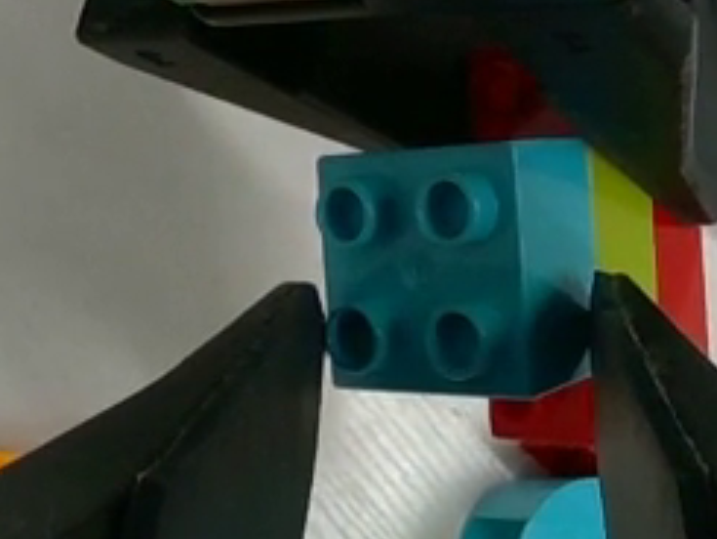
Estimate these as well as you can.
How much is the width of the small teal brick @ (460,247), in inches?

1.4 inches

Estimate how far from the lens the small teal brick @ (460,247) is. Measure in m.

0.143 metres

